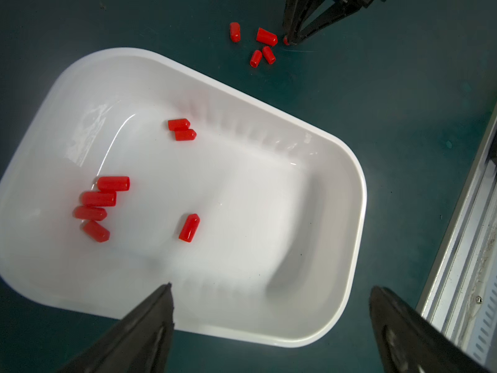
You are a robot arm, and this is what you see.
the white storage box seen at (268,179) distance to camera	22.9 cm
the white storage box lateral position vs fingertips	0.7 cm to the left
